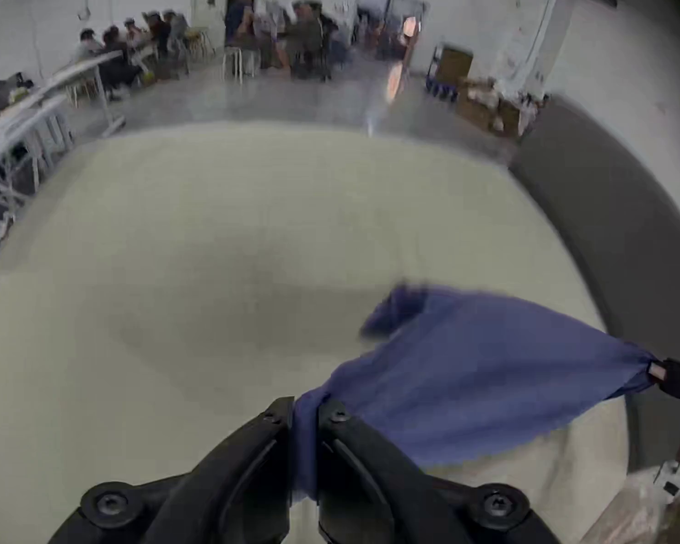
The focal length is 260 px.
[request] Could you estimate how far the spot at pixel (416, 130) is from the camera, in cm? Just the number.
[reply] 248
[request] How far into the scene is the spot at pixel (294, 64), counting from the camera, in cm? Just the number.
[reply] 290
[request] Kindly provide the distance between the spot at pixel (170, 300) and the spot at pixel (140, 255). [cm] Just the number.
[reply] 13
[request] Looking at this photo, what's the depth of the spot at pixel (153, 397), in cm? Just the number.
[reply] 27
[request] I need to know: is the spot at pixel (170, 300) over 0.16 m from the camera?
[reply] yes
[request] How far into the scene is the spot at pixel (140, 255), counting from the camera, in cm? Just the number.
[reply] 40
